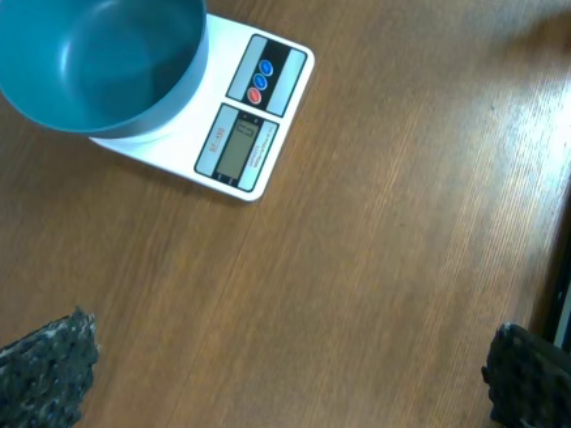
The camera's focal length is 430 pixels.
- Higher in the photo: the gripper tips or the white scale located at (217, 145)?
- The white scale located at (217, 145)
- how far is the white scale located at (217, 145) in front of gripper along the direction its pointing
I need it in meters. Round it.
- Around 0.28 meters
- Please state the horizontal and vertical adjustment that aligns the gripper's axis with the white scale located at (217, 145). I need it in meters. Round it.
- Left by 0.07 meters, down by 0.06 meters
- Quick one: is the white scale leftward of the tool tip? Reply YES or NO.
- YES
